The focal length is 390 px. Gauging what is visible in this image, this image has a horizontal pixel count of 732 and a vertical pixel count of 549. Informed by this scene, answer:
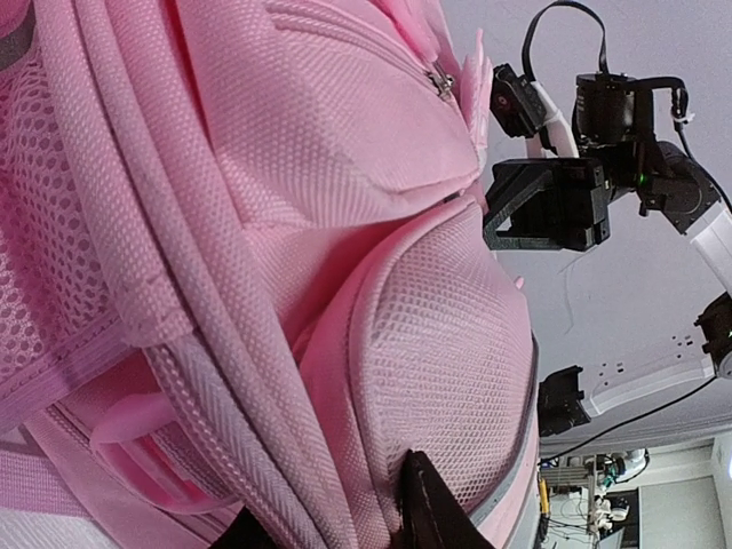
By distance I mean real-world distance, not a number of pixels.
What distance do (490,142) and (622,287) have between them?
0.35 meters

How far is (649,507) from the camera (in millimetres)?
3737

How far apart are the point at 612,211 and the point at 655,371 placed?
0.909 feet

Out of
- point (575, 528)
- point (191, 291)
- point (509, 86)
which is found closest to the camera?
point (191, 291)

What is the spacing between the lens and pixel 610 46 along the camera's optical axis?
45.6 centimetres

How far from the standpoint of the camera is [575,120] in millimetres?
293

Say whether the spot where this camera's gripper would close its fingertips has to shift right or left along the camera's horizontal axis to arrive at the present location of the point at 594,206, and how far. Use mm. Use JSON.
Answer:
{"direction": "right", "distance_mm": 172}

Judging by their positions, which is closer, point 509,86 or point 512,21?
point 509,86

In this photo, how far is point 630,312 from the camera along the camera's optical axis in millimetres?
579

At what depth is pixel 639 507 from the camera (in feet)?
12.55

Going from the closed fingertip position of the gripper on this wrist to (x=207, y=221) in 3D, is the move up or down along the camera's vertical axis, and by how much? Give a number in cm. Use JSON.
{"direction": "up", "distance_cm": 5.9}

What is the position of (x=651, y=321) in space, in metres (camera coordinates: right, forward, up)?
(0.534, 0.562, -0.099)

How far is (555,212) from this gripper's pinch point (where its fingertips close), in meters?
0.24

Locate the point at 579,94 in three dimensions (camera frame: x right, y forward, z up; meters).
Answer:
(0.196, 0.281, 0.152)

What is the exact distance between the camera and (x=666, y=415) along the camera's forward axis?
1.909ft

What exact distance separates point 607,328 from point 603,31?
1.693ft

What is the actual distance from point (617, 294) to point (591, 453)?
1.202 feet

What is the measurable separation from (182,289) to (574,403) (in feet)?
1.82

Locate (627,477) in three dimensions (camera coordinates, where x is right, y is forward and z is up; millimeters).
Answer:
(1441, 1513, -1116)

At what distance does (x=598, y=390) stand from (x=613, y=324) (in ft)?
0.71

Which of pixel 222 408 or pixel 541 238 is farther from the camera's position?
pixel 541 238

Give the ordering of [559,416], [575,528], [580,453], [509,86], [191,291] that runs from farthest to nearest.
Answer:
[575,528]
[580,453]
[559,416]
[509,86]
[191,291]

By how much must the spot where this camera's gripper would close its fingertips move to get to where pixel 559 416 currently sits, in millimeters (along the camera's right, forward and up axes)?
(288, 379, -160)

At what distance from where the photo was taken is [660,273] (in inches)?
20.87

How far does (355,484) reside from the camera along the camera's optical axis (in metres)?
0.07

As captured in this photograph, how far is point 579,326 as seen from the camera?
0.64 m
